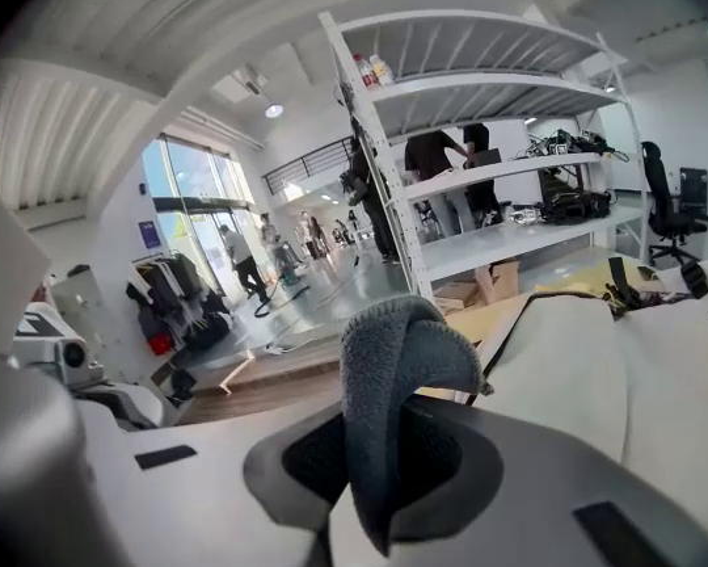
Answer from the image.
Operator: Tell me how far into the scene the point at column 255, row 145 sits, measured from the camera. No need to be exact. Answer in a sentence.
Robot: From the lens, the point at column 255, row 145 is about 5.5 m away.
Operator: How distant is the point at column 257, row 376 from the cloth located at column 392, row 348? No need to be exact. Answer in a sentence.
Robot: The Euclidean distance from the cloth located at column 392, row 348 to the point at column 257, row 376 measures 1.8 m.
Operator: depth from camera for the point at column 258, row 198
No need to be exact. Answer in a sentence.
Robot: The range from the camera to the point at column 258, row 198 is 5.9 m.
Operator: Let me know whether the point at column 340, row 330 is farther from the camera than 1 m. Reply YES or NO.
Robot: YES
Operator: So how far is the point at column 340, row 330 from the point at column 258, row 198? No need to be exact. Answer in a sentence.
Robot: The actual distance between the point at column 340, row 330 and the point at column 258, row 198 is close to 6.0 m.
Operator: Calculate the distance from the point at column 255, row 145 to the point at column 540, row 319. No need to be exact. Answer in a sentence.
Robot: The segment joining the point at column 255, row 145 and the point at column 540, row 319 has a length of 7.8 m.
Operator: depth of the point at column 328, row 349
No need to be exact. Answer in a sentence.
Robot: Relative to the camera, the point at column 328, row 349 sits at a depth of 1.5 m.
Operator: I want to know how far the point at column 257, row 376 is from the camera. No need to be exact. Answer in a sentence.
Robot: From where the picture was taken, the point at column 257, row 376 is about 1.5 m away.
